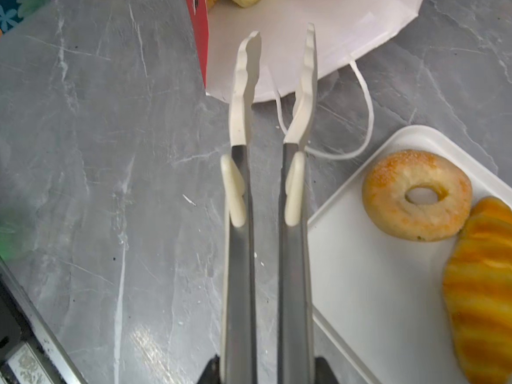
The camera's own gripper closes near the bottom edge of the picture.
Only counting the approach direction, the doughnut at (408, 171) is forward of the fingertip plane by 0.19 metres.
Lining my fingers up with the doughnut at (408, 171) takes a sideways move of 0.13 metres to the right.
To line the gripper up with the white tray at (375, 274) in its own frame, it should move 0.11 metres to the right and 0.09 metres down.
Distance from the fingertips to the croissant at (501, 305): 0.22 metres.
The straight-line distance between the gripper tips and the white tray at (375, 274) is 0.21 metres.
